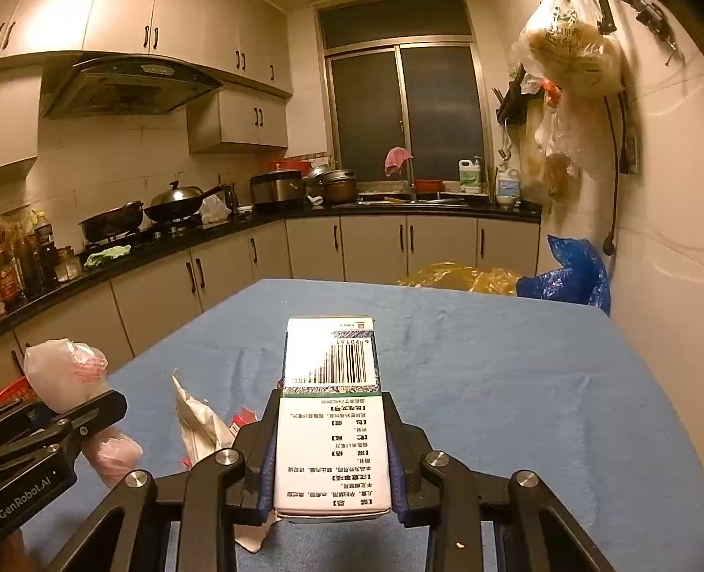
Could you figure out which of point (238, 181) and the barcode seen at (348, 364) is farther away? Answer in JSON.
Answer:
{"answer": "point (238, 181)"}
Which is at a greater distance from the camera, point (457, 349) or point (209, 300)? Answer in JSON.
Answer:
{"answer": "point (209, 300)"}
distance from camera to point (540, 396) in inches? No need to be exact. Answer in JSON.
Answer:
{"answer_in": 10}
Point (171, 427) is less than 20 inches from camera, true? Answer in JSON.
Answer:
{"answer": true}
How do point (167, 113) and point (515, 484) compare, which is closer to the camera? Answer in JSON.
Answer:
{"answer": "point (515, 484)"}
